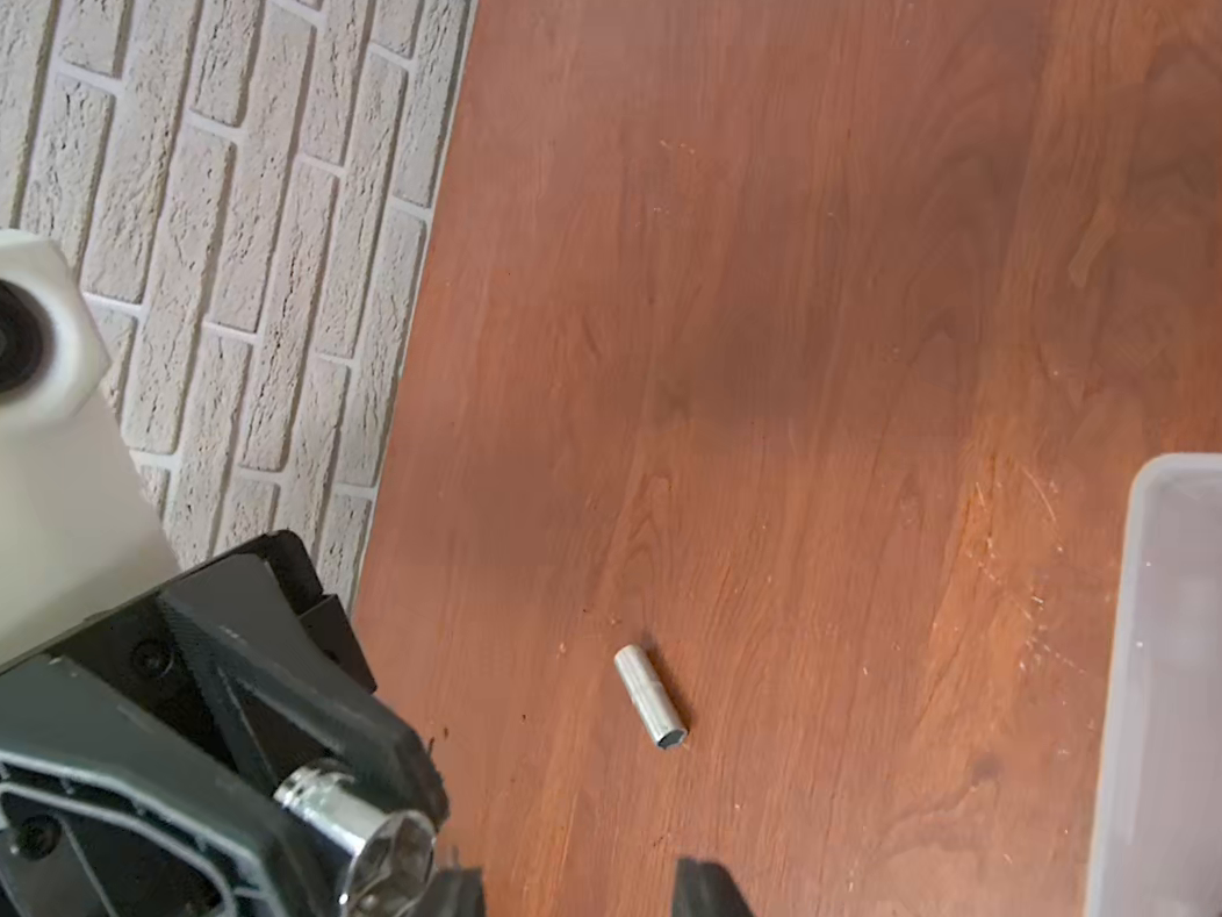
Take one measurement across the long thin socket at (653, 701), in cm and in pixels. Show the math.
Real span ≈ 5.0 cm
Endpoints: (626, 645), (675, 746)
Apparent span = √((675 - 626)² + (746 - 645)²) = 112 px
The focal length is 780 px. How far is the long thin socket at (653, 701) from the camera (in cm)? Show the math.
Distance = focal length × real span / apparent span = 780 × 5.0 / 112 = 34.8 cm
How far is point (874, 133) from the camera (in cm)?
33.0
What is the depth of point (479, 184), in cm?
63.9
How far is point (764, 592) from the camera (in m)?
0.339
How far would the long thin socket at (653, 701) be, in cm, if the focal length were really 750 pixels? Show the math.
Distance = focal length × real span / apparent span = 750 × 5.0 / 112 = 33.5 cm
